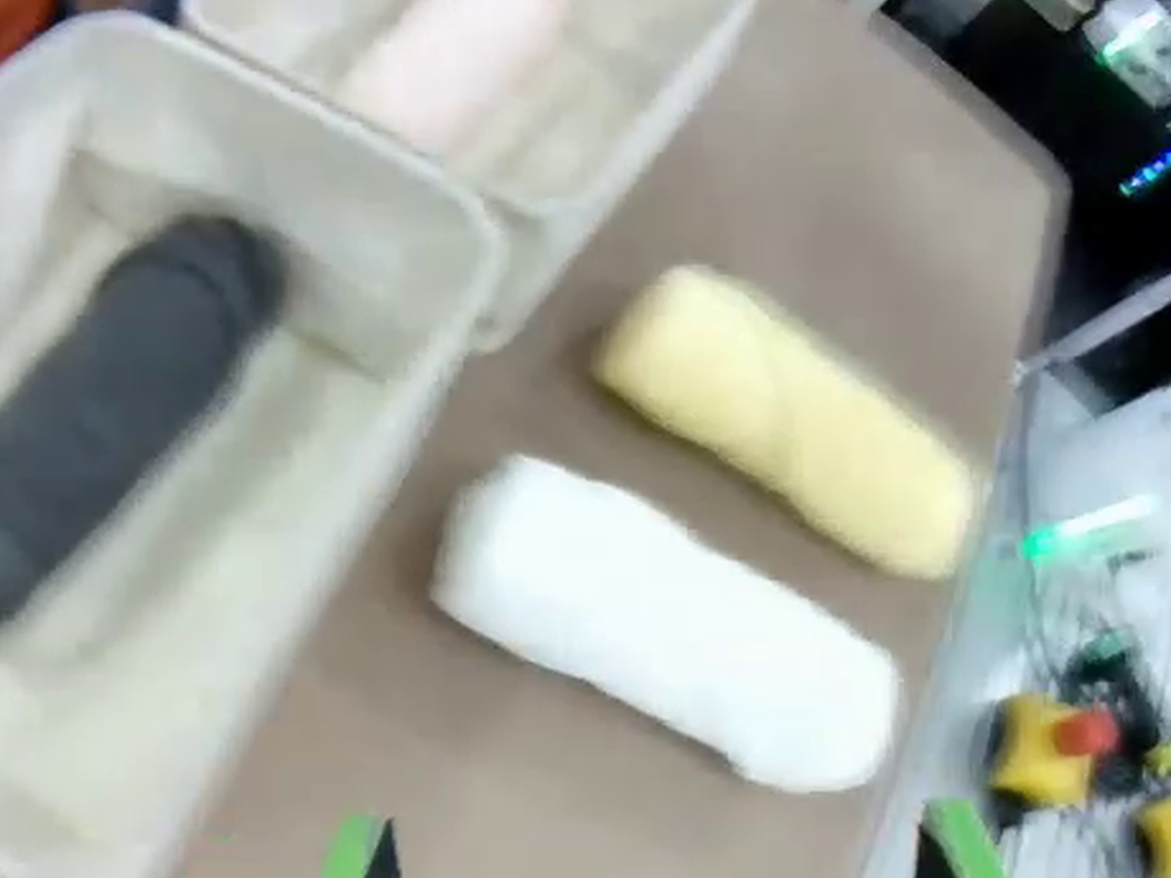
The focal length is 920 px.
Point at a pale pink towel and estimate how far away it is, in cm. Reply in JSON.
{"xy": [459, 39], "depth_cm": 42.7}
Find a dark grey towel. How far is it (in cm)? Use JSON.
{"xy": [85, 423], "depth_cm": 30.1}
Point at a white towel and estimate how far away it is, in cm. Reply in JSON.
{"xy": [663, 622], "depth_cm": 38.3}
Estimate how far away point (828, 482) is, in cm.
47.7
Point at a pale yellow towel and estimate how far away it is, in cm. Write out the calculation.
Position in the image: (787, 423)
Opposite edges: (757, 484), (841, 357)
Apparent size = √((841 - 757)² + (484 - 357)²) = 152 px
True size ≈ 8.2 cm
Depth = focal length × true size / apparent size = 920 × 8.2 / 152 = 49.6 cm
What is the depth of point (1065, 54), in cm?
141.5
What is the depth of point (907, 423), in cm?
48.6
